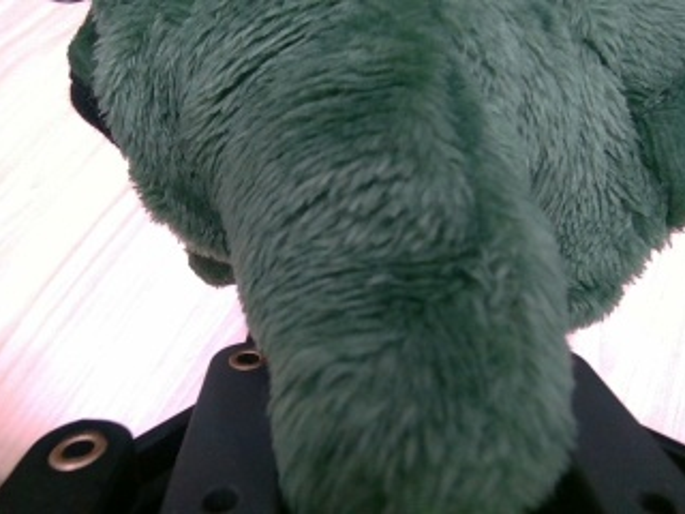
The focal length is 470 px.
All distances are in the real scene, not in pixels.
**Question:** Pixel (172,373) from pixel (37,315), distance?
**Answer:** 8.3 centimetres

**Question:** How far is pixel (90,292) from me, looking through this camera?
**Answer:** 25.7 centimetres

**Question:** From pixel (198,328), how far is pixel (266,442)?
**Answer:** 19.9 centimetres

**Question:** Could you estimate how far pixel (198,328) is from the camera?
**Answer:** 25.3 centimetres

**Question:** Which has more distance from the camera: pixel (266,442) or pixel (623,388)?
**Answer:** Pixel (623,388)

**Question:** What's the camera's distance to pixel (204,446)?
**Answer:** 6.5 centimetres

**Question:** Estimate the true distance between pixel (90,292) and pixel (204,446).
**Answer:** 22.7 centimetres

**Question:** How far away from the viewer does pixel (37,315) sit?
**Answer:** 24.9 centimetres

